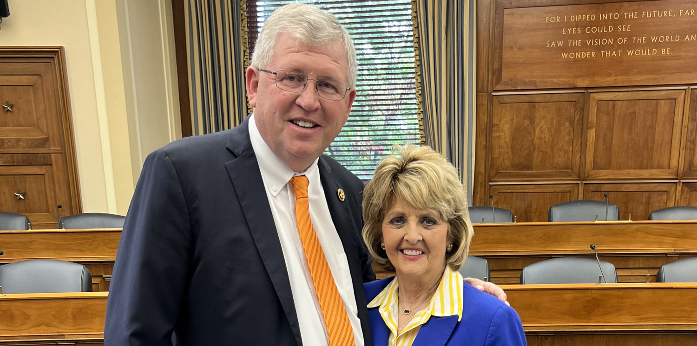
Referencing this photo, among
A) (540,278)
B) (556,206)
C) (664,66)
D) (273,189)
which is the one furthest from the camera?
(664,66)

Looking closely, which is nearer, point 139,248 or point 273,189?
point 139,248

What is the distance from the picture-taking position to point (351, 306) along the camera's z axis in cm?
127

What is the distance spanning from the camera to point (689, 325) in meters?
2.09

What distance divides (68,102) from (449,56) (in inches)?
178

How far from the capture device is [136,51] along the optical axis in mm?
4672

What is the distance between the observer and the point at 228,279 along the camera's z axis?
40.2 inches

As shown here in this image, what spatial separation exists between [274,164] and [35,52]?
4.93 meters

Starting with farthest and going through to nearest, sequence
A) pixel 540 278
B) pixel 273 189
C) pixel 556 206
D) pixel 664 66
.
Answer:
1. pixel 664 66
2. pixel 556 206
3. pixel 540 278
4. pixel 273 189

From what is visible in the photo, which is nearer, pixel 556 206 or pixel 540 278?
pixel 540 278

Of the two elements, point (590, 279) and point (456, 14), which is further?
point (456, 14)

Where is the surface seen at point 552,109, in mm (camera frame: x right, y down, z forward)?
(2582, -808, 5289)

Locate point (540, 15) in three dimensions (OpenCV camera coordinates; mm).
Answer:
(2357, -1946, 5145)

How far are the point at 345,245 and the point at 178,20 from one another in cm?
521

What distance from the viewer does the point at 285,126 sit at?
1080 millimetres

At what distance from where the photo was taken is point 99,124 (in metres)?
4.68

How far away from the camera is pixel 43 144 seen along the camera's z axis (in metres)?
4.84

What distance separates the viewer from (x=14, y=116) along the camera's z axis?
15.8 ft

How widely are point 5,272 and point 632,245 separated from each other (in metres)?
4.54

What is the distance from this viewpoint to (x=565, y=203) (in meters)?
4.20

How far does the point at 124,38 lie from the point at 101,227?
2.04 m

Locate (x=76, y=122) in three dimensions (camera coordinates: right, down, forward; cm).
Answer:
(-307, -57, 472)

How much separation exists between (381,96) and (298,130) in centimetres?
473
